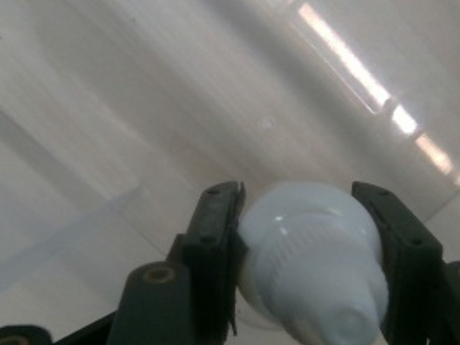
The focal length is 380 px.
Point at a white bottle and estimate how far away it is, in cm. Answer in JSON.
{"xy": [312, 279], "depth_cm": 6.7}
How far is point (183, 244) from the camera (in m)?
0.077
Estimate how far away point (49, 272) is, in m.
0.163
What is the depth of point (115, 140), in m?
0.148
